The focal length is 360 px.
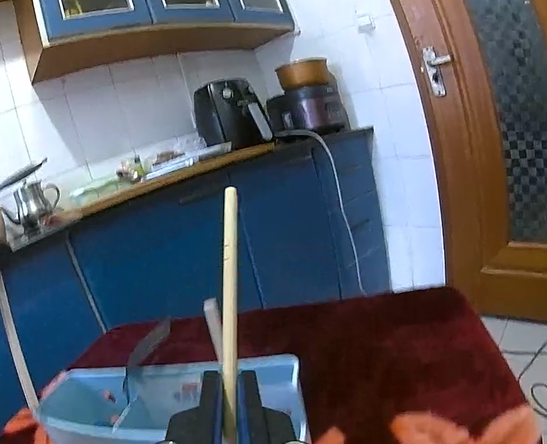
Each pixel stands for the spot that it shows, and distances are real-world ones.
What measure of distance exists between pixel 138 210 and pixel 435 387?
732 mm

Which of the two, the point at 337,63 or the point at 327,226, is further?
the point at 337,63

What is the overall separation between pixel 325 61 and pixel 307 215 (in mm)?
692

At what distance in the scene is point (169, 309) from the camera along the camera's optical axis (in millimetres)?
864

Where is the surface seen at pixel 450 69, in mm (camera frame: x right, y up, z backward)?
(628, 561, -1077)

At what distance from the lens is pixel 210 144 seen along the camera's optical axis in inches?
51.28

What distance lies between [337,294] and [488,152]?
0.80m

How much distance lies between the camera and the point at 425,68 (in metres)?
1.14

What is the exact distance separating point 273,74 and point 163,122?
66.0cm

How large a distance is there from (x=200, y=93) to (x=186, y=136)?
0.25 m

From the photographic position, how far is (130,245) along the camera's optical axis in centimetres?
79.5

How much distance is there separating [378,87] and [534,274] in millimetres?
946

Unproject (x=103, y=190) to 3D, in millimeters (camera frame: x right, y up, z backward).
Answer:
(-557, 121, -1101)

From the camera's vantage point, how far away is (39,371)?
2.043 feet

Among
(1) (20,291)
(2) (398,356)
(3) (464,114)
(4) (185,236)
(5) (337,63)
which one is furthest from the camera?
(5) (337,63)

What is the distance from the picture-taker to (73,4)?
0.85 meters

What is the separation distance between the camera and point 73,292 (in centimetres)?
69.5

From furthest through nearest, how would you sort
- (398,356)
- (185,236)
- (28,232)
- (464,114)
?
(464,114), (28,232), (185,236), (398,356)

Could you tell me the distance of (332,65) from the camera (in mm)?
1498

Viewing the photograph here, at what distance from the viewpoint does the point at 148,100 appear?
1.35 metres

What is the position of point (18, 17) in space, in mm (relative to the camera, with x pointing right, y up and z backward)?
(-882, 837, -930)

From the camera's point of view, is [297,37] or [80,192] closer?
[80,192]

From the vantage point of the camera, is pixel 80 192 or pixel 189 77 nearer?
pixel 80 192
